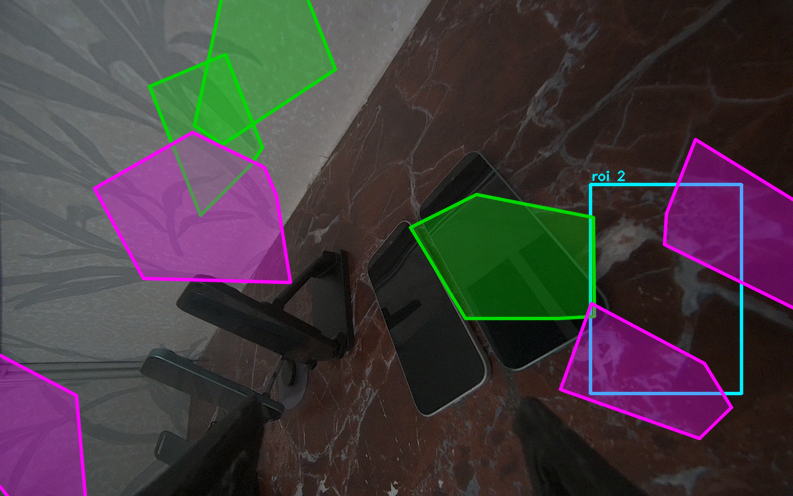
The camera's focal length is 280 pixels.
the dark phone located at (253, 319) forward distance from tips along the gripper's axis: 5.6 in.
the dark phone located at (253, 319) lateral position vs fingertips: Left 4.7 in.
